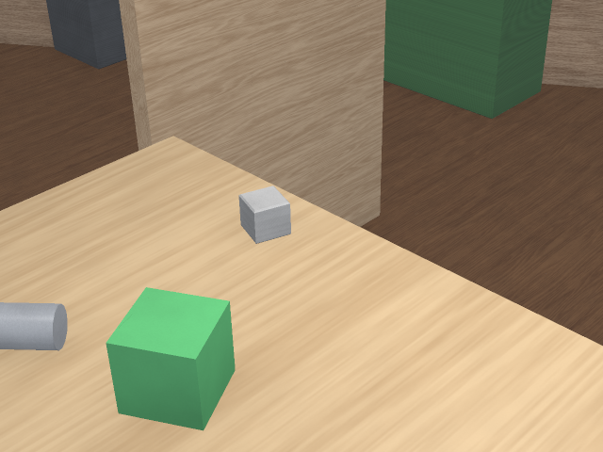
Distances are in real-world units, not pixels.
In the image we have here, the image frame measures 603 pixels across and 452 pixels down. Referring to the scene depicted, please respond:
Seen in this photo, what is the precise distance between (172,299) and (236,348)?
0.059 meters

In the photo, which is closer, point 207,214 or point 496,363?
point 496,363

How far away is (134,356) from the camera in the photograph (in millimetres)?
466

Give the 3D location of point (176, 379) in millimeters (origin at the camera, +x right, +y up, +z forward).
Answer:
(-63, -78, 467)

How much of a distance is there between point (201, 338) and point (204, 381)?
0.023m

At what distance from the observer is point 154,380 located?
1.548 ft

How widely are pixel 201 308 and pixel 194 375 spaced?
4.2 centimetres

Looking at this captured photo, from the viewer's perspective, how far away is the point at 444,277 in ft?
1.937

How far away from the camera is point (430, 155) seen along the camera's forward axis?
234.0 centimetres

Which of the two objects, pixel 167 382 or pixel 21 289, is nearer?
pixel 167 382

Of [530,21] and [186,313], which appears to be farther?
[530,21]

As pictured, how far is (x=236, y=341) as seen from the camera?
21.32 inches

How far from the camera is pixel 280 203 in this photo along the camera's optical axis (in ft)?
2.033

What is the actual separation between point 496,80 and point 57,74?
1.317m

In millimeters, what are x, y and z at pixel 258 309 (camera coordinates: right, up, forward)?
(-26, -51, 567)

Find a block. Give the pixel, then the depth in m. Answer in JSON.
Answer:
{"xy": [172, 358], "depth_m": 0.459}

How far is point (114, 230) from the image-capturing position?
25.42 inches

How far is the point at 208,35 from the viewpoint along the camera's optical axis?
153.1 cm
